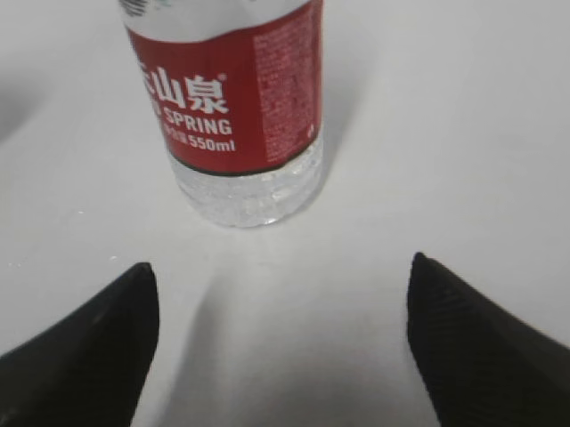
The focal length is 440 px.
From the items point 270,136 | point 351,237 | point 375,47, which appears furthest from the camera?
point 375,47

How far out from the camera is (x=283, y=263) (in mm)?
170

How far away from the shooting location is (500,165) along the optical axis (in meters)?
0.19

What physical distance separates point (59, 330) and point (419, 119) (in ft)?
0.61

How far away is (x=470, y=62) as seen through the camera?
0.819 feet

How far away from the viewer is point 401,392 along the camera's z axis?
0.14m

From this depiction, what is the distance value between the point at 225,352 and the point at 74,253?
0.265 ft

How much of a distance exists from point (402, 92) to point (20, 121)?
0.699 ft

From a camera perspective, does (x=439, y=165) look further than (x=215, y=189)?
Yes

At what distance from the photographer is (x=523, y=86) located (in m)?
0.23

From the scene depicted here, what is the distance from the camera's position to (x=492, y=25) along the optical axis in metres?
0.28

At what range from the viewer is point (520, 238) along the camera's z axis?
16.8cm

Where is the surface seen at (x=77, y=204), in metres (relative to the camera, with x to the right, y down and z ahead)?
(-0.096, 0.003, 0.201)

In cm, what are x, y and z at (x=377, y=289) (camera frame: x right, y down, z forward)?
(3.3, 3.4, 15.9)

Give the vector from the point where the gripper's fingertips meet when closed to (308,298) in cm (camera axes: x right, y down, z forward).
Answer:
(0.9, 1.1, 3.8)

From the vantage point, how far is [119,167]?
21.5 cm

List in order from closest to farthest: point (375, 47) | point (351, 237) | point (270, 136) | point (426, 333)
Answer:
point (426, 333)
point (270, 136)
point (351, 237)
point (375, 47)

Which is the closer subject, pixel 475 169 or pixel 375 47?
pixel 475 169

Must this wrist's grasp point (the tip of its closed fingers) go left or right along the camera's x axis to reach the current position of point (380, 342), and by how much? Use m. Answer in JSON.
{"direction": "right", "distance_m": 0.032}

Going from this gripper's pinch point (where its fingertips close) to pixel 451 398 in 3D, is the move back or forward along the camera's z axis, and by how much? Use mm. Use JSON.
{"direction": "back", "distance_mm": 26}

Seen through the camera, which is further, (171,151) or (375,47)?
(375,47)

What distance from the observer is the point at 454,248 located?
6.60 inches

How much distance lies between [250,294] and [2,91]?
21.9 centimetres

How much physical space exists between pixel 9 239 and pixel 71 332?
0.434 ft

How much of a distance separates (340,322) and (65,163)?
15.9 centimetres

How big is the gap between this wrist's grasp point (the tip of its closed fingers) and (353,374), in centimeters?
4.2

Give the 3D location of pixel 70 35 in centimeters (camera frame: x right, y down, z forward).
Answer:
(-15.4, -11.5, 31.3)
